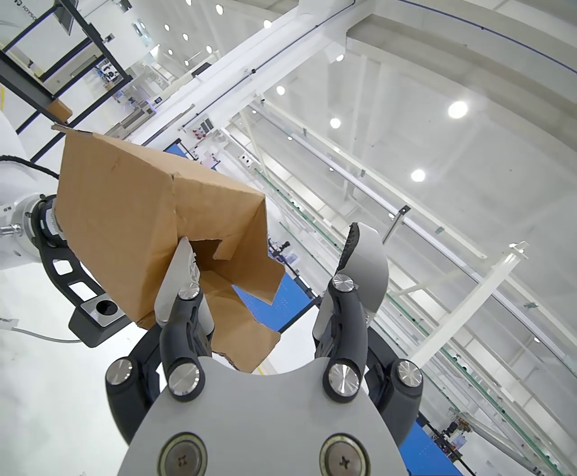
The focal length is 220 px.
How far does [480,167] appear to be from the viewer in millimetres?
3224

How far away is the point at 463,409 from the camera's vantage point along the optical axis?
147.50 inches

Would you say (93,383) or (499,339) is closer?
(93,383)

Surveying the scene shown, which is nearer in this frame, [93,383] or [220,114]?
[93,383]

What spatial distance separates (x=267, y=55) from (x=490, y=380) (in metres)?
7.07

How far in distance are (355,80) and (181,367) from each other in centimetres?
524.8

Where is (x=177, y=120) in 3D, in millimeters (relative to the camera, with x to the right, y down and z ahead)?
(-1518, -1750, 3465)

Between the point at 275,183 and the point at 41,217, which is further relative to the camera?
the point at 275,183

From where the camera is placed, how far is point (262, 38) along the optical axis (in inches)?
136.26

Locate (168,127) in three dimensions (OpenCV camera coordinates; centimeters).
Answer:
(-165.1, -164.1, 346.5)

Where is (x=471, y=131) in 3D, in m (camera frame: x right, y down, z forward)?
(3.097, -1.551, 3.151)

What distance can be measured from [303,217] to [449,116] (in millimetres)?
3386

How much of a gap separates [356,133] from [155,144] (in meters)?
3.84

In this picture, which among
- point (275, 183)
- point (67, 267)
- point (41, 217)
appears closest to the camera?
point (41, 217)

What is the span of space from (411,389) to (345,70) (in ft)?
17.65

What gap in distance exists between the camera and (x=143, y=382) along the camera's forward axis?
0.07 metres

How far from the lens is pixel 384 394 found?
0.07 meters

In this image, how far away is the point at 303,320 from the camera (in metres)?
2.62

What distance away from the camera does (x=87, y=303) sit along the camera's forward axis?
0.20m

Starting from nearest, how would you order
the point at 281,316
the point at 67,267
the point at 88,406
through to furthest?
the point at 67,267
the point at 88,406
the point at 281,316

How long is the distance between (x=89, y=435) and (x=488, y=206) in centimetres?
487.1

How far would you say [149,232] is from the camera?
11.2cm

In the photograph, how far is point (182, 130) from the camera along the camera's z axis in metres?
3.62
